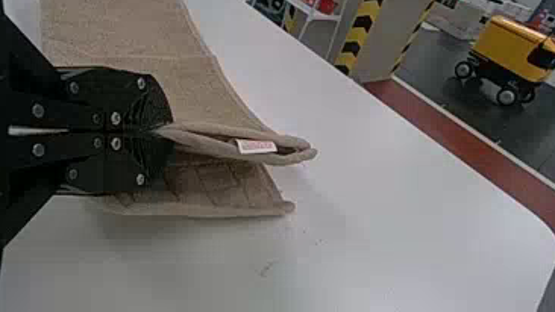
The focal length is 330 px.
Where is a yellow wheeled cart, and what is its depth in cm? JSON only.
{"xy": [514, 52], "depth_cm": 327.6}
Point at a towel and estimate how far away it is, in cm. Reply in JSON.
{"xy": [140, 20], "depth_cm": 44.0}
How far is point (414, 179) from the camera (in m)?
0.361
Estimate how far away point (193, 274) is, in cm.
20.2
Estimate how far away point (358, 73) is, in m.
2.582
